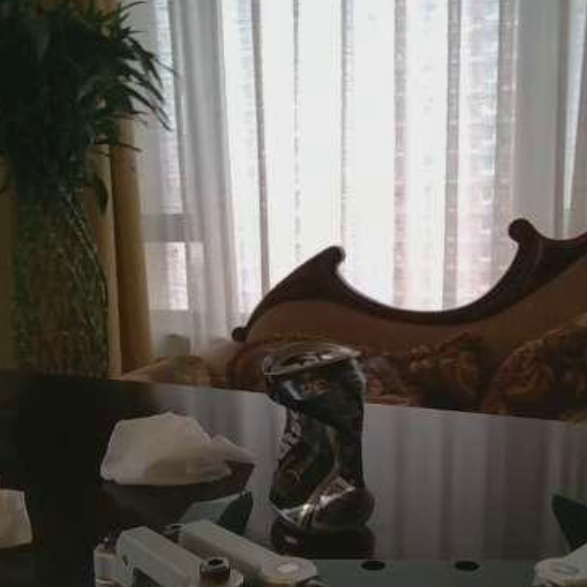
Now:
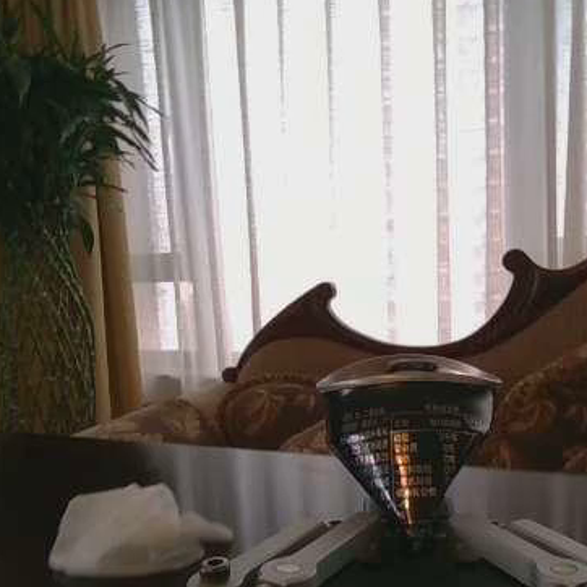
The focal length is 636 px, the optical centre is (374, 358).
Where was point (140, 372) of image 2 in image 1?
[150, 330]
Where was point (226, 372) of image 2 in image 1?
[235, 331]
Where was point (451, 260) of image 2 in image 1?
[458, 228]
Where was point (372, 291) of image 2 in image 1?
[380, 255]
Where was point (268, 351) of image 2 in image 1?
[277, 311]
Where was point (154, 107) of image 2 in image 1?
[168, 67]
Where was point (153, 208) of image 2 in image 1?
[165, 168]
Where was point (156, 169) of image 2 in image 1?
[170, 129]
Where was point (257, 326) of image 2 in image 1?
[265, 288]
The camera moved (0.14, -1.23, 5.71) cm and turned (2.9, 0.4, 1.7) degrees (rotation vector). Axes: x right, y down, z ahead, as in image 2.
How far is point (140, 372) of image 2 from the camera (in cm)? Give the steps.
In image 1: (150, 330)
Lens distortion: small
Corrected for the turn = (150, 330) rotated by (-2.9, -0.4, -1.7) degrees = (145, 369)
Shift in x = 145 - 140 = 5 px, too small to triangulate
Estimated depth ~ 271.7 cm
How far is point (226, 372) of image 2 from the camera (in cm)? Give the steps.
In image 1: (235, 331)
Lens distortion: small
Corrected for the turn = (235, 331) rotated by (-2.9, -0.4, -1.7) degrees = (230, 367)
Shift in y = 367 - 372 = -5 px, too small to triangulate
Estimated depth ~ 191.1 cm
